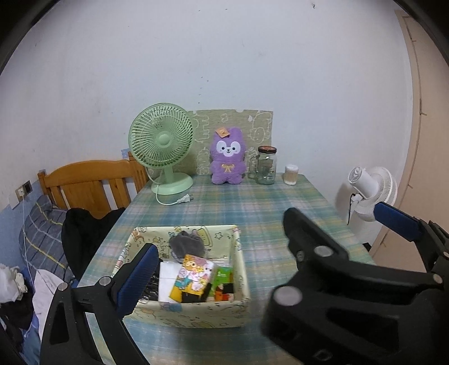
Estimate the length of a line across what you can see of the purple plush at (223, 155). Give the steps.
Real size ≈ 12.6 cm
Opposite edges: (211, 155), (244, 155)
Size in the image = 244 − 211 = 33 px
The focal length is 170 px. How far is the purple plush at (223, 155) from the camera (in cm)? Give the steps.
Distance from the camera = focal length × real size / size in the image = 170 × 12.6 / 33 = 64.9 cm
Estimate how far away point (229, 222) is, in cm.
47.0
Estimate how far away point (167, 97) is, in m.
0.59
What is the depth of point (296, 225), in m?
0.09
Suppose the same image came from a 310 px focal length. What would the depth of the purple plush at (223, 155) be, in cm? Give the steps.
Distance from the camera = focal length × real size / size in the image = 310 × 12.6 / 33 = 118.4 cm
